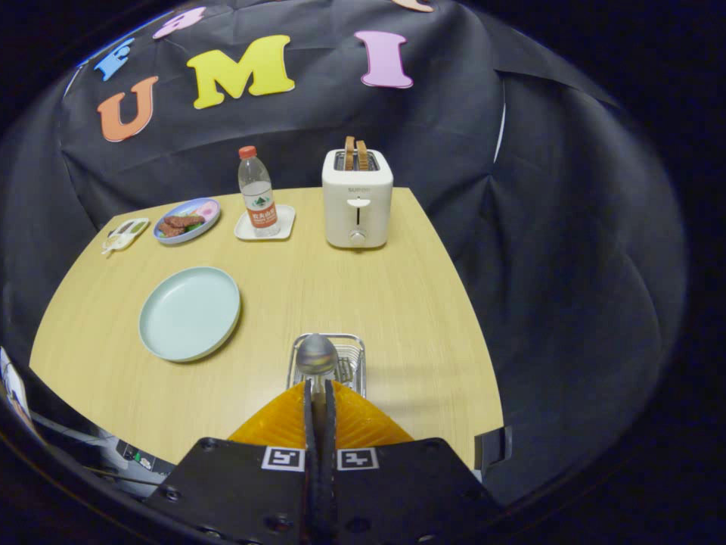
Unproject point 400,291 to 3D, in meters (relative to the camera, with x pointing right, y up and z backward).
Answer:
(0.065, -0.036, -0.419)

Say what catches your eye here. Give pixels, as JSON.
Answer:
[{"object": "wire cutlery holder", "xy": [355, 350]}]

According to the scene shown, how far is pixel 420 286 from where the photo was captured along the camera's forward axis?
1.407 ft

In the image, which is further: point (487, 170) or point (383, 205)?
point (487, 170)

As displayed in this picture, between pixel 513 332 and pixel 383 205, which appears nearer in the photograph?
pixel 383 205

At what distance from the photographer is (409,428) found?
23.9 cm

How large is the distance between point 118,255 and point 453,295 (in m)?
0.872

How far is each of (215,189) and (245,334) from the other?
2.290ft

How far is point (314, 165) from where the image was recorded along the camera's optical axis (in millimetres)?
729

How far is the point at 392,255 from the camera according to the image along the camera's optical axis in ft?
1.588

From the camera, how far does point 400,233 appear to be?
53.6cm

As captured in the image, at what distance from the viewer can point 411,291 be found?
1.379ft

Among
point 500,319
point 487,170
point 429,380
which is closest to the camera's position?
point 429,380

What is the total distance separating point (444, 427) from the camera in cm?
23.9

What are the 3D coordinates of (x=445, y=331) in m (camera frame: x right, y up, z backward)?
(0.134, -0.104, -0.360)

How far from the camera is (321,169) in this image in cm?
74.3

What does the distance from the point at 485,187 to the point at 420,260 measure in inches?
23.55

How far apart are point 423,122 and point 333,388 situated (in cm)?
85.8
